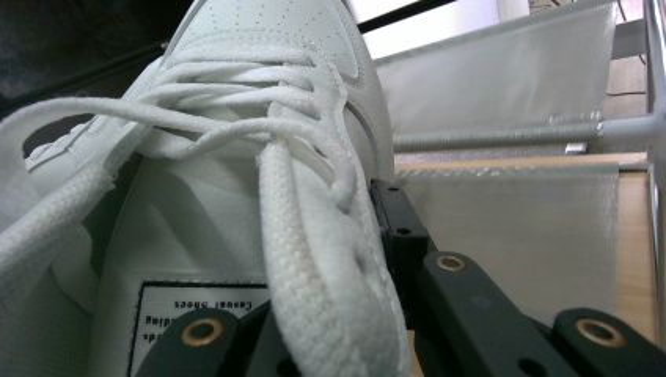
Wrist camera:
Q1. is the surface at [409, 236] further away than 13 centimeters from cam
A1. No.

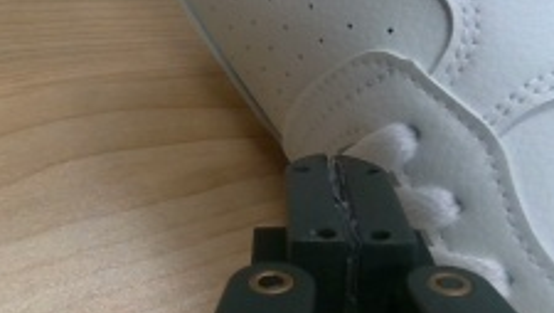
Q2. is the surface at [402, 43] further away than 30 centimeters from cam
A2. No.

